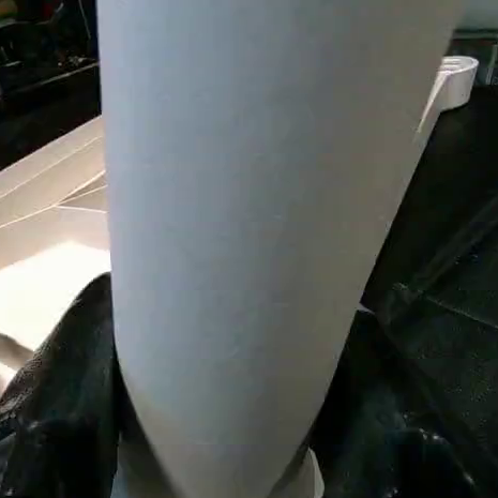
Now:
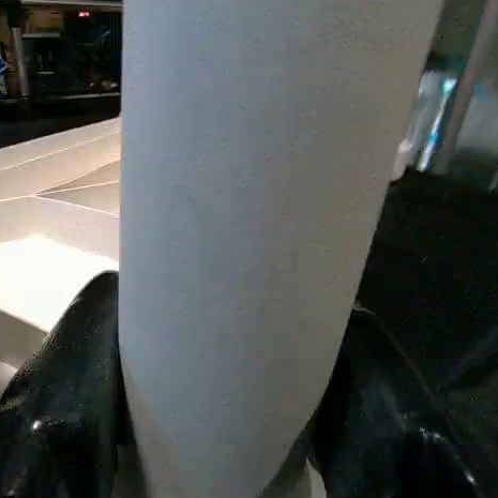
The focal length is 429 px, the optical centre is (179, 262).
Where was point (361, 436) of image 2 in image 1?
on the gripper
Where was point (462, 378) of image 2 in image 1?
[447, 308]
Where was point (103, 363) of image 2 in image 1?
on the gripper
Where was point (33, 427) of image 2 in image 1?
on the gripper
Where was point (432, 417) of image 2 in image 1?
on the gripper
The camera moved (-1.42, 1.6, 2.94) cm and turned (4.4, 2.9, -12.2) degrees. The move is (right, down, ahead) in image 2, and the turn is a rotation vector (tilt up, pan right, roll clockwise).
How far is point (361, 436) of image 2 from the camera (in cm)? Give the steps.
Match in image 1: it moves with the camera, so can't triangulate
Estimated depth ~ 6.2 cm
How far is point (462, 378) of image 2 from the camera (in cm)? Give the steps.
Match in image 1: (447, 308)
Lens distortion: small
Corrected for the turn = (447, 308) rotated by (-4.4, -2.9, 12.2) degrees = (403, 393)
Disparity in x = 403 - 462 = -59 px
Pixels from centre = 403 - 179 = 224 px
Depth = (focal length * move right - pixels from centre * move ahead) / disparity = (429 * (-1.42) - 224 * 2.94) / (-59) = (-609.18 - 658.56) / (-59) = -1267.74 / (-59) = 21.5 cm
